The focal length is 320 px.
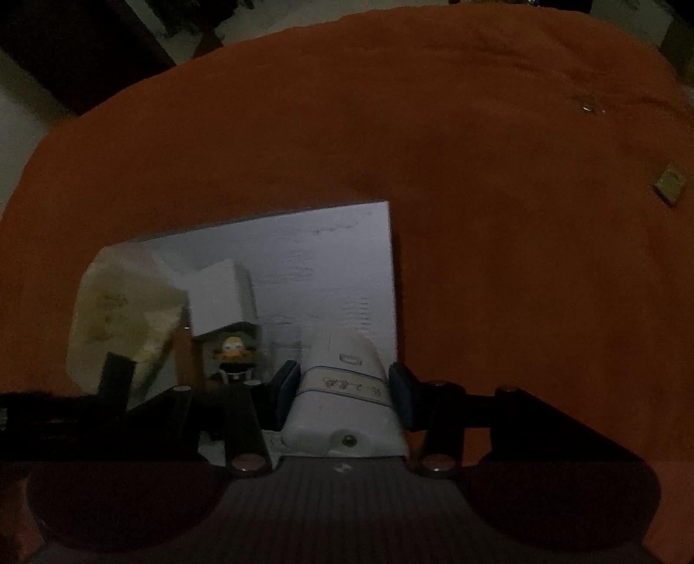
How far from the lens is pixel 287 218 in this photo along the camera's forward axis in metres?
0.30

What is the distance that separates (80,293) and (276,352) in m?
0.22

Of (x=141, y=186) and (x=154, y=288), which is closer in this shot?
(x=154, y=288)

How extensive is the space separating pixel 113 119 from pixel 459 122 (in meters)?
0.71

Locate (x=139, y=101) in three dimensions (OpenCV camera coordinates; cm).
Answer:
(-44.3, -41.5, 47.5)

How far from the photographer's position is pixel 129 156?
42.5 cm

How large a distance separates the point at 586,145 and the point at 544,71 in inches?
5.06

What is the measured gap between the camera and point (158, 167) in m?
0.39

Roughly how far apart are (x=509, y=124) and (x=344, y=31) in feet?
0.99

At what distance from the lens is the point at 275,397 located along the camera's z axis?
0.10m

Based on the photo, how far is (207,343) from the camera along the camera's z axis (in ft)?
0.91

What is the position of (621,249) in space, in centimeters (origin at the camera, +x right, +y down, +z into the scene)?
(25.9, -4.7, 22.5)

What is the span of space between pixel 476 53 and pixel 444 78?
0.08 m

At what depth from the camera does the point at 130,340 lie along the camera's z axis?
28.7 cm

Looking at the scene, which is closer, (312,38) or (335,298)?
(335,298)

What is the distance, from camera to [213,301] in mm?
270

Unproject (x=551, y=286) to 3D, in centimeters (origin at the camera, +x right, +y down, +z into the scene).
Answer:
(17.2, -1.1, 23.9)

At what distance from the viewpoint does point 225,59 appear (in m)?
0.42

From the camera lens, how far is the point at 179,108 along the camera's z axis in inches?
16.45

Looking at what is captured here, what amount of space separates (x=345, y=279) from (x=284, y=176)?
14.3 cm

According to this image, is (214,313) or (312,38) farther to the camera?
(312,38)
